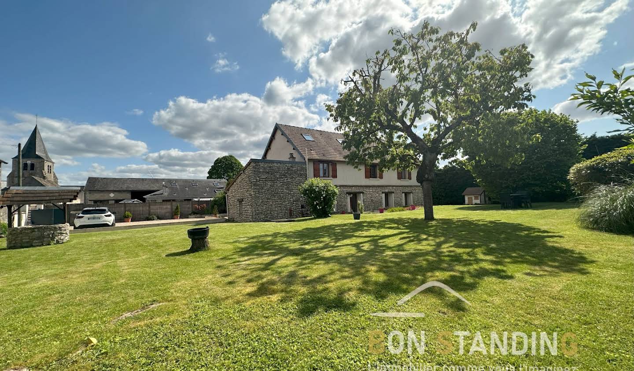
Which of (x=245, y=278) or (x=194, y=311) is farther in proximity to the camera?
(x=245, y=278)

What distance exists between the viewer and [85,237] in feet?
38.7

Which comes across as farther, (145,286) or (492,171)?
(492,171)

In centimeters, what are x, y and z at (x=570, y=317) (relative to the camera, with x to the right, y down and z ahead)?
(274, 142, 275)

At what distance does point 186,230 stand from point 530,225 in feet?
47.5

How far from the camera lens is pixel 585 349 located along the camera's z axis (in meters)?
2.24

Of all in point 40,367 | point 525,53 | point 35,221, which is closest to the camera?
point 40,367

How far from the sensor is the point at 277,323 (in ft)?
9.42

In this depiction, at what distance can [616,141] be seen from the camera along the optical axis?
21.4m

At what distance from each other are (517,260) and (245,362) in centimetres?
535

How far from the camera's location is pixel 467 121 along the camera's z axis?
12070 mm

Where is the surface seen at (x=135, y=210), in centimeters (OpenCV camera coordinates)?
(-1741, 241, 2450)

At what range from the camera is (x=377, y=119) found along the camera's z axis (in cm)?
1303

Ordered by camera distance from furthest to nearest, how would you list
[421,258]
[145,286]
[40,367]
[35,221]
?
[35,221], [421,258], [145,286], [40,367]

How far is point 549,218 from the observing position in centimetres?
1062

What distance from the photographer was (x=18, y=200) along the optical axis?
1044cm

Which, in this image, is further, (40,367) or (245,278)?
(245,278)

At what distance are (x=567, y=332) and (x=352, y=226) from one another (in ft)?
29.5

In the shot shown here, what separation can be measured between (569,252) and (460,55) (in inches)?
376

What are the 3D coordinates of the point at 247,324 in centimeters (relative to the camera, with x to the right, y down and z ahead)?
(-79, 157, 289)

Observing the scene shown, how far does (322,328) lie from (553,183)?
24.3 m

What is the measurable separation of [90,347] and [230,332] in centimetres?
134

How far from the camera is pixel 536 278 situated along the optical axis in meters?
3.96
